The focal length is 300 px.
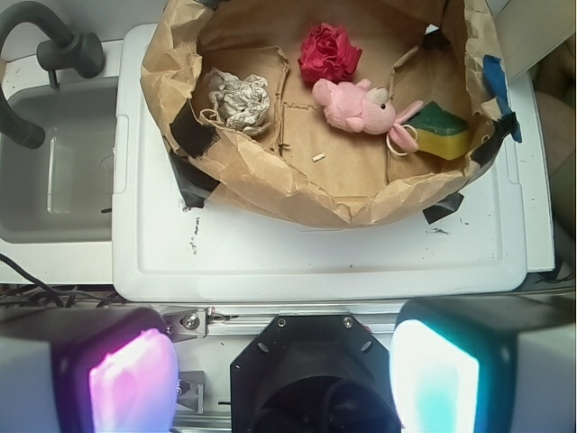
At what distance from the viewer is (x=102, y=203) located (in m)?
0.326

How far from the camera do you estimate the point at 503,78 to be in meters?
0.184

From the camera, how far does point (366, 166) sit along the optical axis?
28.4 cm

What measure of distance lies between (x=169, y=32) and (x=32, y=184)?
0.880ft

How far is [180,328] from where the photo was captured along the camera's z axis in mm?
272

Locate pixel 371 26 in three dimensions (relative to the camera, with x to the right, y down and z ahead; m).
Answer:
(0.098, -0.196, 0.289)

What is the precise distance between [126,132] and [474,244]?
0.364 metres

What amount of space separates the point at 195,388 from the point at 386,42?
1.285 feet

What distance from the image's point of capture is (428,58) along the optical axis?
286mm

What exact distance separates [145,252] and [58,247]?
105 millimetres

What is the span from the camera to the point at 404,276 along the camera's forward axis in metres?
0.276

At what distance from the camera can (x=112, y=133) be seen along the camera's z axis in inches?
13.47

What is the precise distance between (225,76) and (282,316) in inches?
8.68

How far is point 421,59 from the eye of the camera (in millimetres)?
287

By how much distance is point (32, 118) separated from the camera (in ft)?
1.100

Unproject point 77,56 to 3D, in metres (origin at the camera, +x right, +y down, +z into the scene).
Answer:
(-0.208, -0.173, 0.292)

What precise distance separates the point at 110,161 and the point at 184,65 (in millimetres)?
195

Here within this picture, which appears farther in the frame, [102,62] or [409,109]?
[102,62]

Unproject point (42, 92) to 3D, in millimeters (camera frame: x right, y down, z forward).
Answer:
(-272, -150, 323)
